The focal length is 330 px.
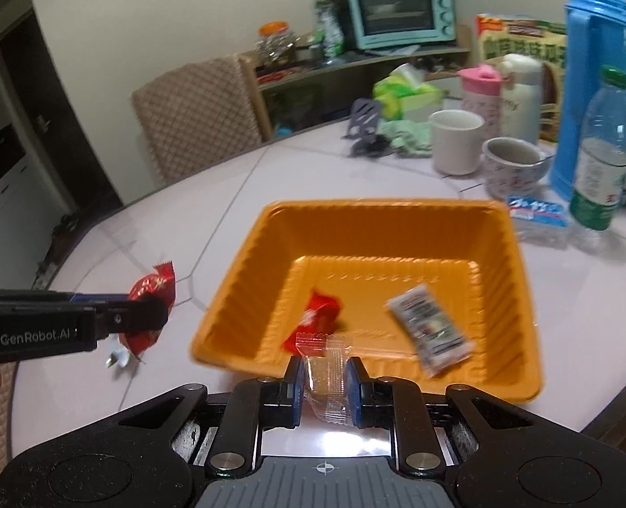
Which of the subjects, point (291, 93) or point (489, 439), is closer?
point (489, 439)

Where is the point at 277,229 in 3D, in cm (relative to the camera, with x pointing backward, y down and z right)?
(-39.5, -2.9, -4.1)

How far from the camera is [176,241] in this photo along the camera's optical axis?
1.716 ft

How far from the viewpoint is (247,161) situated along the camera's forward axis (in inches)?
26.77

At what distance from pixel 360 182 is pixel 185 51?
1152 mm

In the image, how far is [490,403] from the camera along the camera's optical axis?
0.07 meters

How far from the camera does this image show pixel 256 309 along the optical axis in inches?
13.26

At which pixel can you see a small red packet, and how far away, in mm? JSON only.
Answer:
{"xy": [323, 317], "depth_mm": 304}

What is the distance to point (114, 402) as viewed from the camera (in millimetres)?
316

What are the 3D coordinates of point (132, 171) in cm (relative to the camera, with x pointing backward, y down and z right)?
(-140.6, -40.9, -86.3)

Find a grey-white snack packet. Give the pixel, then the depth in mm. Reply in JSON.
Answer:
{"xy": [432, 328], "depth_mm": 276}

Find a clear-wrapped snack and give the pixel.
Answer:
(325, 373)

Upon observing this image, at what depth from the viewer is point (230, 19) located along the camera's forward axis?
43.97 inches

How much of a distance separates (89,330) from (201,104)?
1.21 meters

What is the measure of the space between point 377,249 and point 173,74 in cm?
111.3

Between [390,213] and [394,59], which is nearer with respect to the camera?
[390,213]

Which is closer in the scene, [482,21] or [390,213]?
[390,213]

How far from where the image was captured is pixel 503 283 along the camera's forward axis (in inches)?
10.47

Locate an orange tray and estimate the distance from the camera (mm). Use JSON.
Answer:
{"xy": [517, 288], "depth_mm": 236}

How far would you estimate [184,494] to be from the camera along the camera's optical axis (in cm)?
4.2

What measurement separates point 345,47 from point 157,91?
2.486 ft
